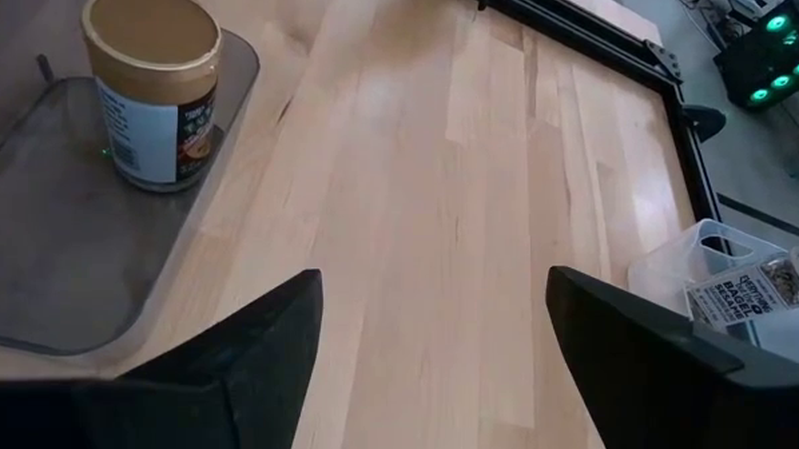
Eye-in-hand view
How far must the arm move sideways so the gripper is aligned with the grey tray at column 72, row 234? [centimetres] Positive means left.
19.8

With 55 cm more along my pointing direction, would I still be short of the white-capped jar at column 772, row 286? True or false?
False.

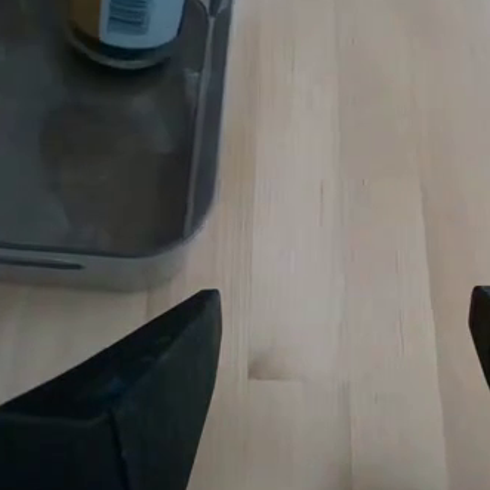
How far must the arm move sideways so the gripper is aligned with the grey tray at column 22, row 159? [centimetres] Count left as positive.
14.0

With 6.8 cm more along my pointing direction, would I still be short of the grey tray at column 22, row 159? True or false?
True.

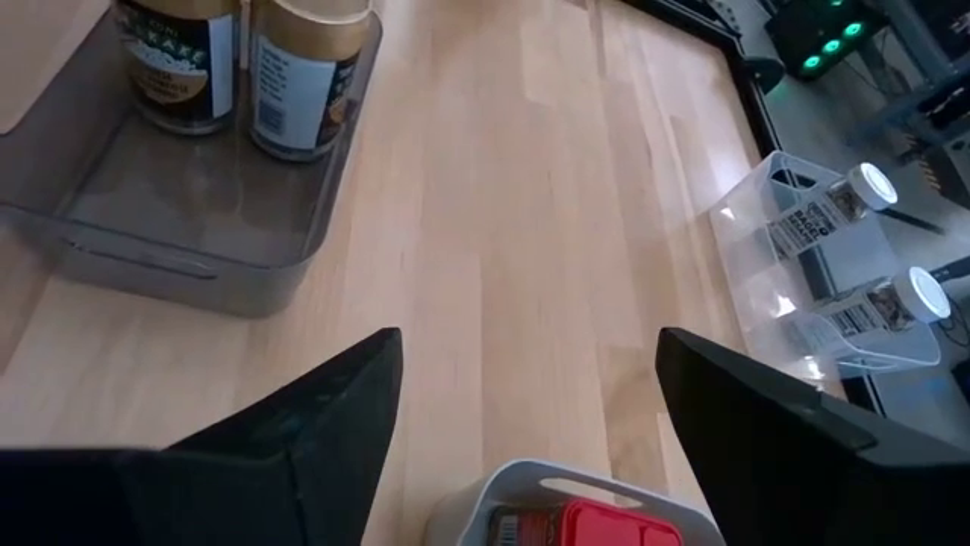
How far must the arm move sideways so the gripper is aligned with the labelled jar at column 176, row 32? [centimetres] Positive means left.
16.1

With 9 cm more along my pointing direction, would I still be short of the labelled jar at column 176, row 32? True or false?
True.

